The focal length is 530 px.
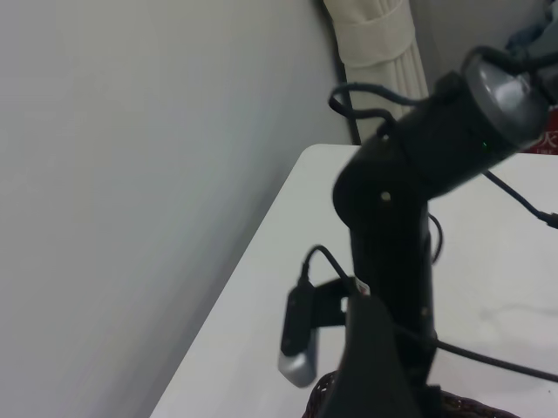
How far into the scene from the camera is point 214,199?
0.99 metres

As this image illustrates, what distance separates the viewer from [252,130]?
1071mm

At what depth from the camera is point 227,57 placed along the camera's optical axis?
97.3cm

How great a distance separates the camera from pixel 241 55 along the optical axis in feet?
3.32

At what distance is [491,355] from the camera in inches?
23.58

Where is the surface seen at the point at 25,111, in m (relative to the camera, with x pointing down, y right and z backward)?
(-0.125, -0.309, -0.643)

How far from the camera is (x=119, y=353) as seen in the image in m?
0.81

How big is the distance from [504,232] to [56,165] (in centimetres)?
58.4

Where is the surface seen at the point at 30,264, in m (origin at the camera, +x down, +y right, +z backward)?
(0.061, -0.316, -0.672)

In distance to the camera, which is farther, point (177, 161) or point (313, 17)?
point (313, 17)

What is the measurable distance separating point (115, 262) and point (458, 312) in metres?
0.48

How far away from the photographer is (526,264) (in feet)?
2.17

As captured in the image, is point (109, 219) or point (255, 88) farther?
point (255, 88)

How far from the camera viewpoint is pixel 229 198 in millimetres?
1025

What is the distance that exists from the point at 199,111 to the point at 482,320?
56.7 cm

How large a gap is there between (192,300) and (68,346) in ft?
0.85

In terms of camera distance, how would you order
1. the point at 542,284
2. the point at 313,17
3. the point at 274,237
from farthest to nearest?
the point at 313,17, the point at 274,237, the point at 542,284

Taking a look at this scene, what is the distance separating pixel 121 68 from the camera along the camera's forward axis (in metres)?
0.76

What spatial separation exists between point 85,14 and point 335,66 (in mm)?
785

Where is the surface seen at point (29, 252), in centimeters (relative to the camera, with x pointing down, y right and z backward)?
(4.6, -31.7, -66.9)

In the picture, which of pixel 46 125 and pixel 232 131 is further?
pixel 232 131

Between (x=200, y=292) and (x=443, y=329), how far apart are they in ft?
1.59

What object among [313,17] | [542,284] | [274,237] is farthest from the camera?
[313,17]
